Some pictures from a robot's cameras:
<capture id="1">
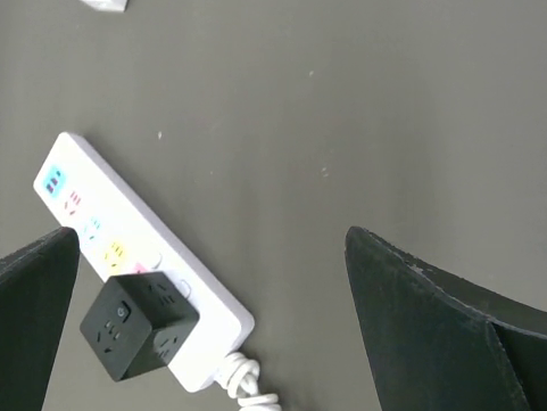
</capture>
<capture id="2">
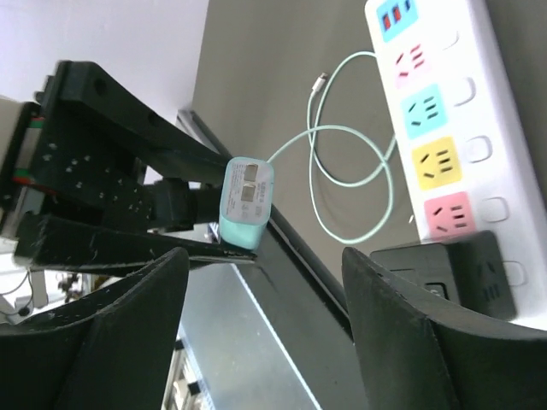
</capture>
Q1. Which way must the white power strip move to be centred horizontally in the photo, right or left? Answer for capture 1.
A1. right

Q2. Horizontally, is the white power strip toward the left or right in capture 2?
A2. right

